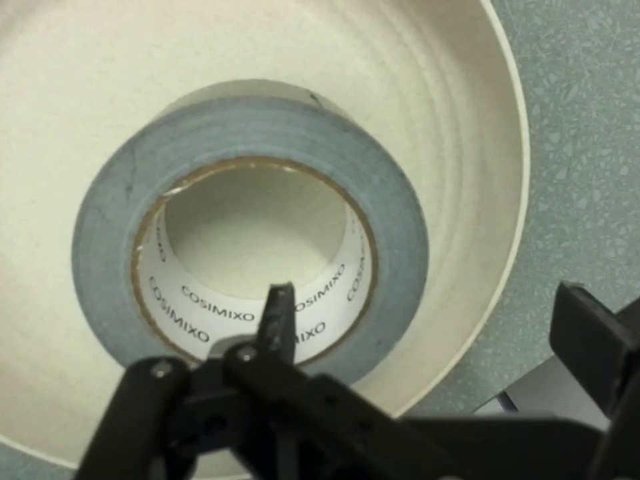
(1) Which is at less depth: pixel [140, 451] or pixel [535, 114]?
A. pixel [140, 451]
B. pixel [535, 114]
Solution: A
(2) Depth of pixel [532, 99] from the viewer?
A. 0.20 metres
B. 0.43 metres
Solution: A
(3) Does pixel [507, 423] lie farther from the camera than pixel [510, 284]?
A. Yes
B. No
Solution: B
(4) In terms of depth, which comes first from the camera: pixel [55, 144] or pixel [125, 407]?
A. pixel [125, 407]
B. pixel [55, 144]
Solution: A
(5) In three-dimensional space, how far apart are pixel [532, 99] and pixel [510, 284]?
A. 0.09 metres
B. 0.04 metres
Solution: A
(6) If you stretched a string from pixel [55, 144] straight to pixel [125, 407], how long would it be?
A. 0.03 metres
B. 0.26 metres
C. 0.07 metres
D. 0.13 metres
Solution: D
